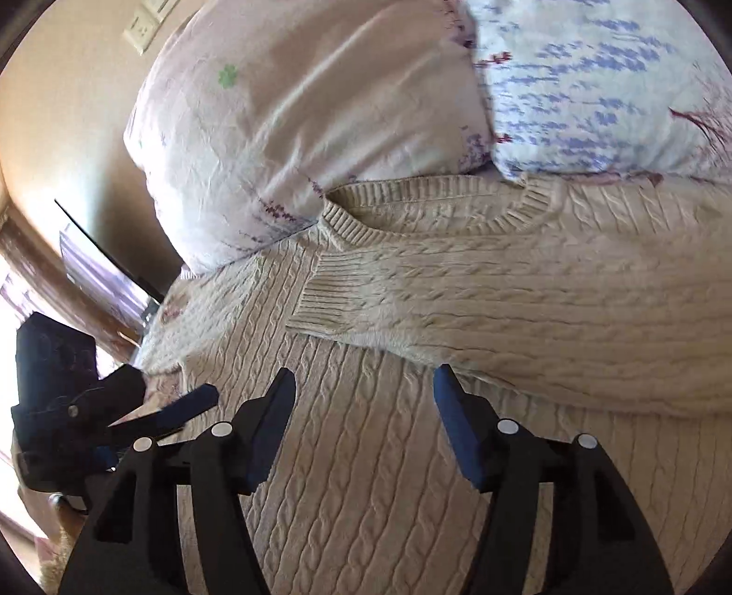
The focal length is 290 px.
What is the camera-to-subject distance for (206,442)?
0.215ft

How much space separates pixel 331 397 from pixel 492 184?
0.199 meters

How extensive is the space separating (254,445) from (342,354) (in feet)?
0.381

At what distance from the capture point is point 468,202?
0.210m

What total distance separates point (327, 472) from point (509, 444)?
10.9cm

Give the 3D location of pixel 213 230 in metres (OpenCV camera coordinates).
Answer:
(-0.190, -0.083, 0.316)

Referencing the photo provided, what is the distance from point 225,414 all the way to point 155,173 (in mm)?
350

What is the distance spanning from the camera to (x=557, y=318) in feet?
0.403

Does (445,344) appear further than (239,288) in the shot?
No

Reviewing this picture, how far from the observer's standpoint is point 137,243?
0.687 metres

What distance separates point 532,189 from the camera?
17.9cm

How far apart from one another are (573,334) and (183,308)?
1.736 ft

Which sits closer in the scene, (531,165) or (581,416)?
(581,416)

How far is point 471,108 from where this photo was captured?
18.5 centimetres

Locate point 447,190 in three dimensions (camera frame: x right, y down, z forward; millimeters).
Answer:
(69, -90, 224)

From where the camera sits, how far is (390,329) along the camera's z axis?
0.564 ft

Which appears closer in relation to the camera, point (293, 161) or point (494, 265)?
point (494, 265)

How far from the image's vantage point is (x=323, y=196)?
266 mm

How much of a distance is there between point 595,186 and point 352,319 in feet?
0.673

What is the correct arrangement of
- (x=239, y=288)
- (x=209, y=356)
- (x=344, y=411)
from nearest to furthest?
(x=344, y=411) < (x=209, y=356) < (x=239, y=288)

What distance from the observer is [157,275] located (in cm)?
77.7

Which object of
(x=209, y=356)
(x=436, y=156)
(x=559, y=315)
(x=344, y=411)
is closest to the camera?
(x=559, y=315)

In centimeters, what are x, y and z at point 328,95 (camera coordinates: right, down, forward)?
(-3.0, -16.2, 18.8)
